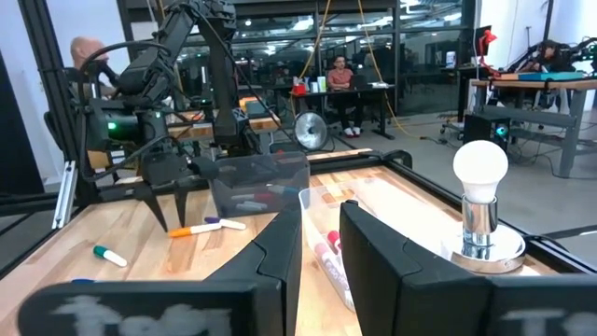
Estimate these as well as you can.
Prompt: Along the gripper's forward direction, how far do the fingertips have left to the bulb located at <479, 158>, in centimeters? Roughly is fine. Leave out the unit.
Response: 24

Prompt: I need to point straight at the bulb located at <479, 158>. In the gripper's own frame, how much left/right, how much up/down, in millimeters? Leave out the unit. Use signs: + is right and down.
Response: [+206, +62]

